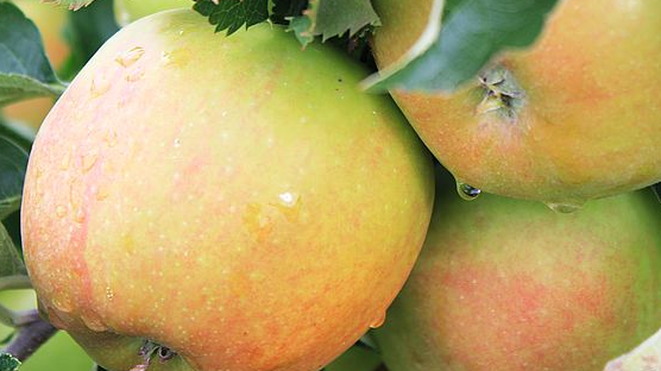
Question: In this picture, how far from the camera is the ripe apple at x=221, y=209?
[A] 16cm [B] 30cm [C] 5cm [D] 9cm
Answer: [B] 30cm

